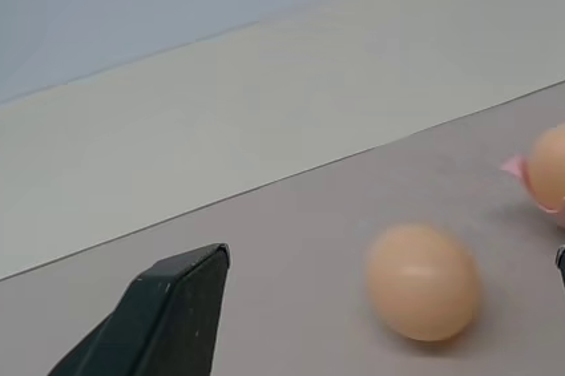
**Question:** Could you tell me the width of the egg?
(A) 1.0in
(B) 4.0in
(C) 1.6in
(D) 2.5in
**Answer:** (C) 1.6in

